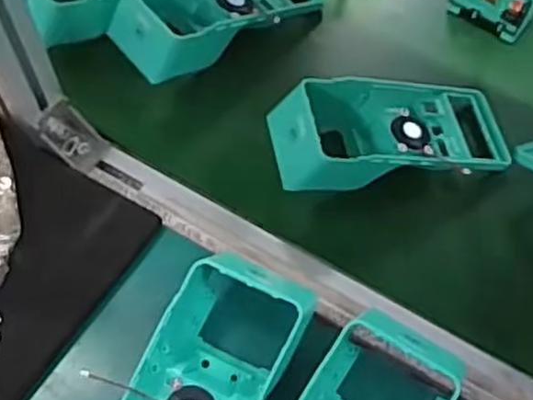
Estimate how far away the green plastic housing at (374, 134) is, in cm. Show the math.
Edges: (269, 139), (500, 128)
Actual span: about 18.6 cm
Apparent span = sqrt((500 - 269)^2 + (139 - 128)^2) = 231 px
Focal length: about 690 px
Depth = focal length * actual span / apparent span = 690 * 18.6 / 231 = 55.6 cm
